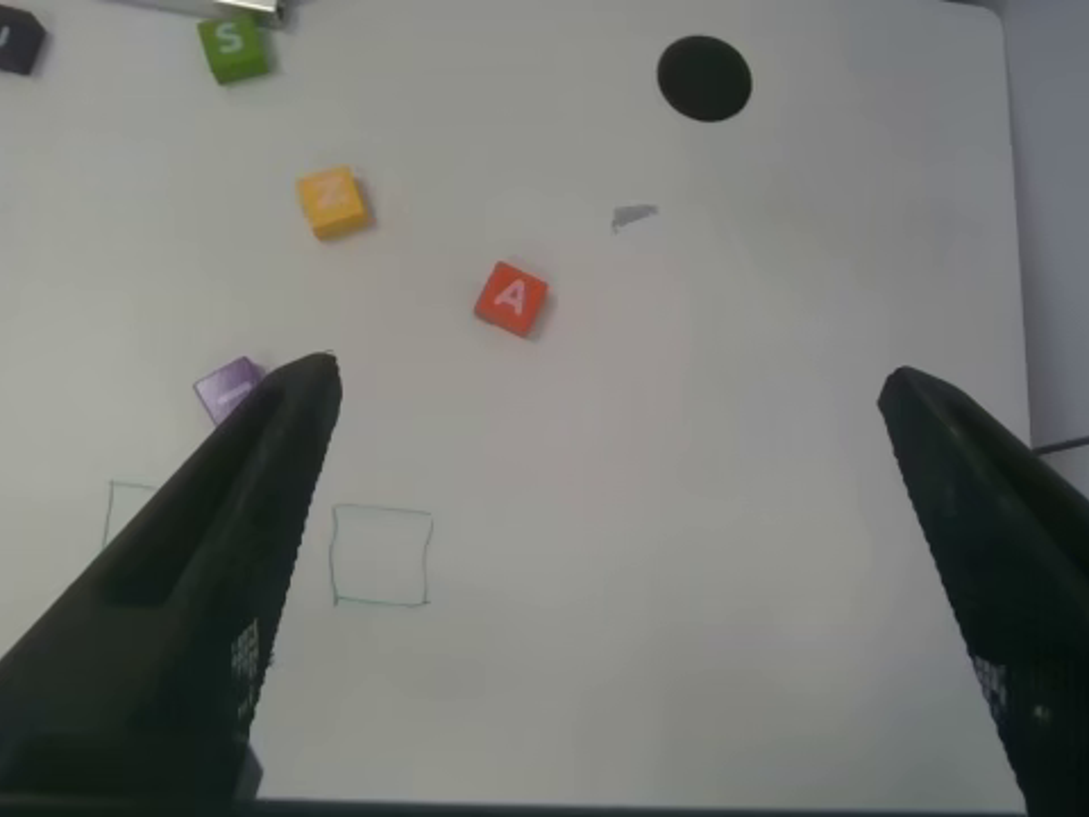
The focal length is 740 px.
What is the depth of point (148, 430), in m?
0.37
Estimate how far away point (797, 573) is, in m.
0.40
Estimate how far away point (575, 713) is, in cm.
36.9
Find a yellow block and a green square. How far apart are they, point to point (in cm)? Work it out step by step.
Yellow block: pixel (327, 194), depth ≈ 39.1 cm
Green square: pixel (232, 41), depth ≈ 40.1 cm
Difference in the image plane ≈ 10.4 cm
Depth difference = 40.1 - 39.1 = 1.0 cm
Distance = √(difference in the image plane² + depth difference²) = √(10.4² + 1.0²) = 10.4 cm
